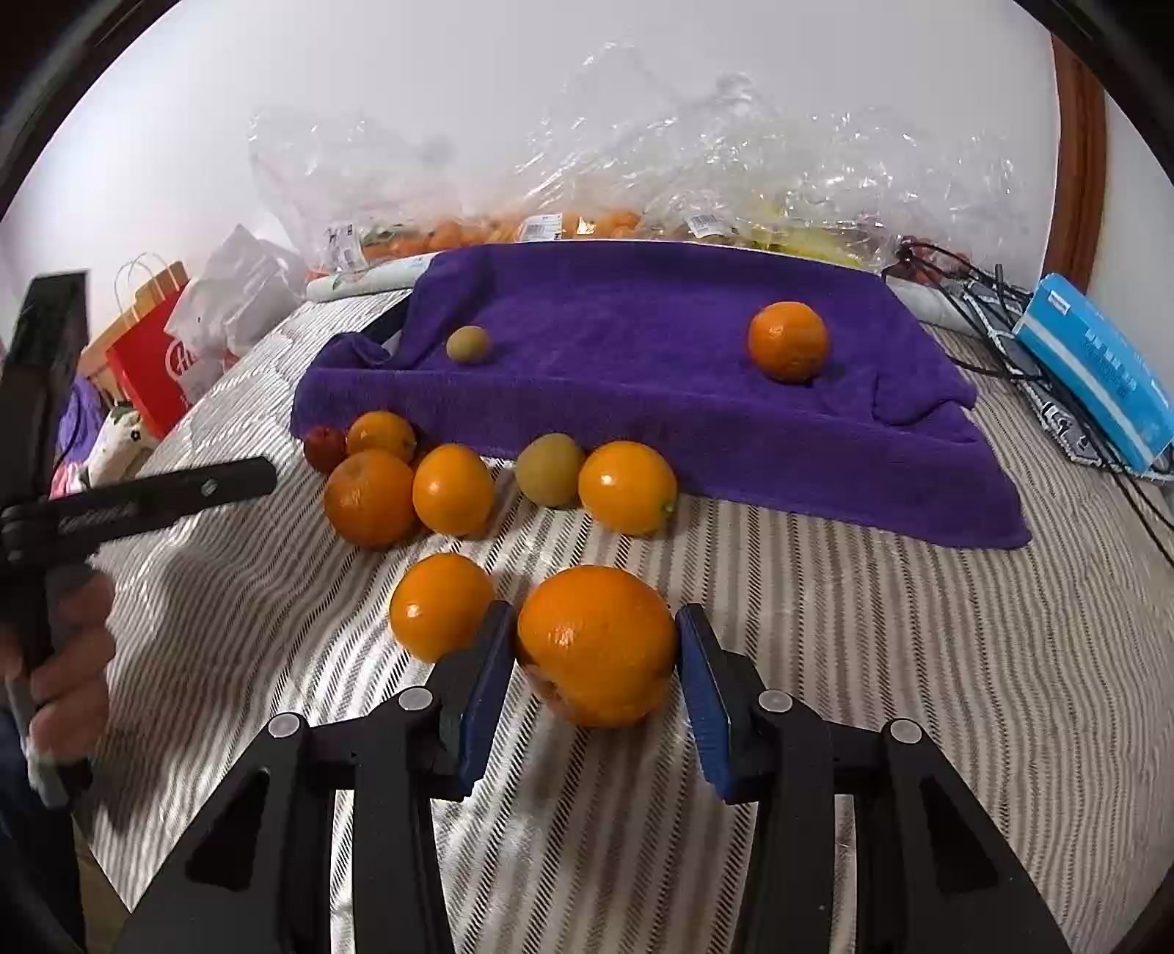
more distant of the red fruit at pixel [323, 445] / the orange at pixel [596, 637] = The red fruit.
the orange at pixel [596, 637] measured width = 37 mm.
